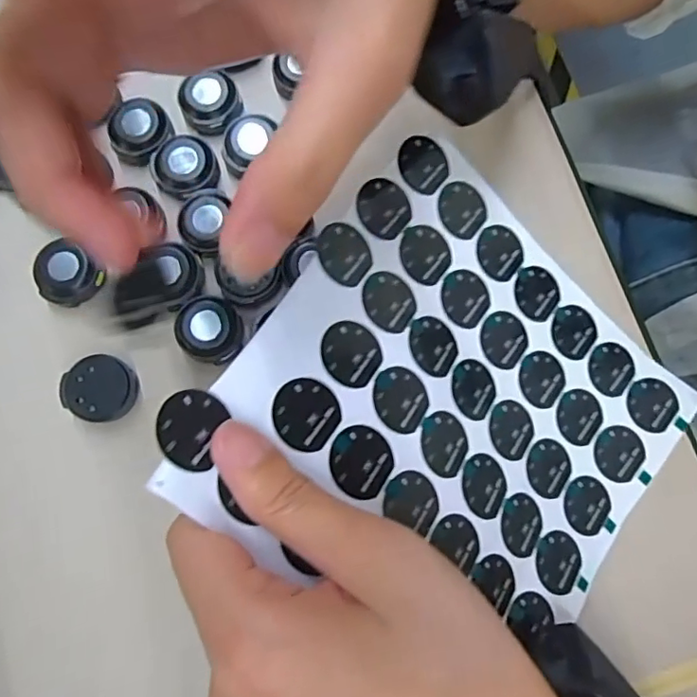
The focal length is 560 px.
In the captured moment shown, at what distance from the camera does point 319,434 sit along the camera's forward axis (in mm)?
189

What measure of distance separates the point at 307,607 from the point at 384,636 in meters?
0.020

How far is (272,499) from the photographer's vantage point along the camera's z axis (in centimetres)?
15.9

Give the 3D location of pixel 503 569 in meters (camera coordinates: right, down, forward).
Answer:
(0.060, 0.085, 0.218)

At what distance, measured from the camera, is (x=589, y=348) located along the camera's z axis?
10.05 inches

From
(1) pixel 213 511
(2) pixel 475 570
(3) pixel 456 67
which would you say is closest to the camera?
(1) pixel 213 511

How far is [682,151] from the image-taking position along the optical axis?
32.7 centimetres

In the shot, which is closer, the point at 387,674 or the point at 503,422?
the point at 387,674

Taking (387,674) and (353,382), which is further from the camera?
(353,382)

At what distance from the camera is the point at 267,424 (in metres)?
0.183

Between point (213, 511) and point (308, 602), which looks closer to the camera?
point (308, 602)

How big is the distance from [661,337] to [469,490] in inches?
6.99

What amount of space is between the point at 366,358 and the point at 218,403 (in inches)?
2.25

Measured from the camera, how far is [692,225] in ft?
1.037

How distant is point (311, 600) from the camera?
14.4cm

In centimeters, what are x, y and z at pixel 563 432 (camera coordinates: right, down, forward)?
(9.4, 3.7, 24.6)

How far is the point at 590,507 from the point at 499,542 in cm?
5.5

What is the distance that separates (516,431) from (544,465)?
20mm

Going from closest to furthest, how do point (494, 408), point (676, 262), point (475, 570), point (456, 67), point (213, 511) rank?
1. point (213, 511)
2. point (456, 67)
3. point (475, 570)
4. point (494, 408)
5. point (676, 262)

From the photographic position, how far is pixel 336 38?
132 mm

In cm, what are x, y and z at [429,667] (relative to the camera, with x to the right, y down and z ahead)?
(1.9, 7.6, 13.5)

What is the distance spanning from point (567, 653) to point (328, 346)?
0.138 m

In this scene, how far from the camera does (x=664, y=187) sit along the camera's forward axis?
328 mm
